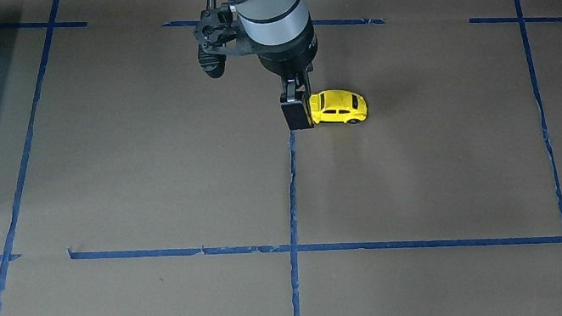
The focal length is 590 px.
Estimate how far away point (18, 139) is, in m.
0.883
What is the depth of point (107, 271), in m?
0.810
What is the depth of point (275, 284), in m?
0.812
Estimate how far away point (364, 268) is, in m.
0.825
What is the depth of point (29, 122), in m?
0.892
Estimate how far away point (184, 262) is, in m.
0.815
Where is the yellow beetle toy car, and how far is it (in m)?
(325, 105), 0.894 m
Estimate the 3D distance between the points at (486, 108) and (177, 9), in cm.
54.3
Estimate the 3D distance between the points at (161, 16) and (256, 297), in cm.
50.6
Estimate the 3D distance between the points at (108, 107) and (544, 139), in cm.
68.6
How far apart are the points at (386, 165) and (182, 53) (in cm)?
38.1
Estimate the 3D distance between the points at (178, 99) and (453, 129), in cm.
43.5
